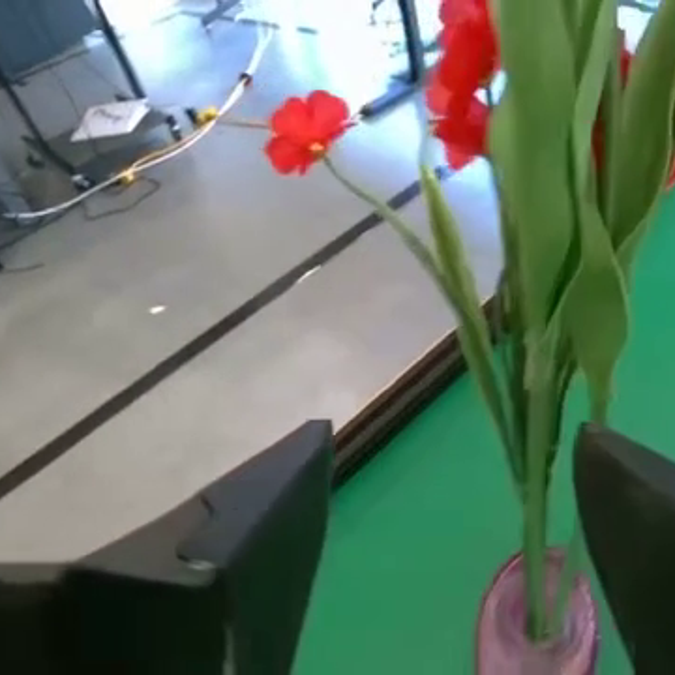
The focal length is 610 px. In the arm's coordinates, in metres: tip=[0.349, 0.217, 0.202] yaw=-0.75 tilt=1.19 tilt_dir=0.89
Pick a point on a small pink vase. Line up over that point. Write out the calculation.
Small pink vase: at (537, 610)
Spot straight below the gripper: below the image
Error right in the image ≈ 0.016 m
Error up in the image ≈ 0.025 m
Image right, in the arm's axes = (cos(yaw), sin(yaw)) = (cos(-0.75), sin(-0.75)) = (0.732, -0.682)
Image up, in the arm's axes = (-sin(yaw), cos(yaw)) = (0.682, 0.732)
Move = error right · image right + error up · image up = 0.016 · (0.732, -0.682) + 0.025 · (0.682, 0.732) = (0.029, 0.007) m
Target = tip + move = (0.349, 0.217) + (0.029, 0.007) = (0.378, 0.224) m
Distance to move = √(0.029² + 0.007²) = 0.030 m
Lined up already (within 0.02 m)? 0.030 ≥ 0.02, so no
